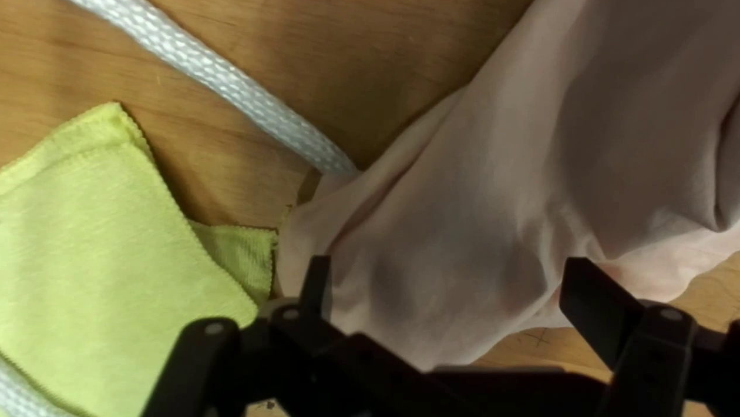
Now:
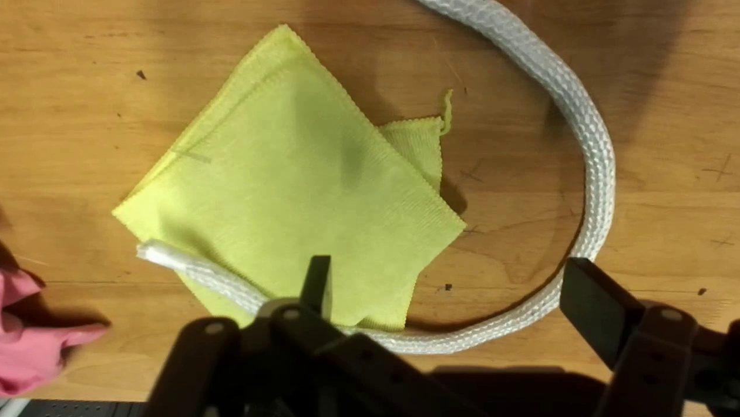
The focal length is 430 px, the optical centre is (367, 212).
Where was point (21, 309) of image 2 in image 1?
out of view
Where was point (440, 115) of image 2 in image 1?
[276, 229]
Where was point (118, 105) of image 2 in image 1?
out of view
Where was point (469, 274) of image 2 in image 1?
hidden
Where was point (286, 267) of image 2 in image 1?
[65, 363]
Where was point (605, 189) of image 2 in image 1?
hidden
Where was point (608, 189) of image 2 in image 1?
hidden
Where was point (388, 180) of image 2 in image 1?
[200, 288]
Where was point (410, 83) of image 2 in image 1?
[247, 191]
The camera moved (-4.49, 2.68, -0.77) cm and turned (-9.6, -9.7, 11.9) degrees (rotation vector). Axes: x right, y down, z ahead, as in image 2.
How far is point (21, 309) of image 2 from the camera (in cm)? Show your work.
Match in image 1: out of view, so can't triangulate
Depth ≈ 31.8 cm
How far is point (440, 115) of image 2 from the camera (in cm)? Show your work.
Match in image 1: (276, 229)
Lens distortion: small
Without the rotation = (276, 229) rotated by (9.6, 9.7, -11.9) degrees = (347, 168)
Parallax in x = 347 − 440 = -93 px
Pixels from centre = 347 − 367 = -20 px
Depth = (focal length × move right − pixels from centre × move ahead) / parallax = (430 × (-4.49) − (-20) × (-0.77)) / (-93) = (-1930.7 − 15.4) / (-93) = -1946.1 / (-93) = 20.9 cm
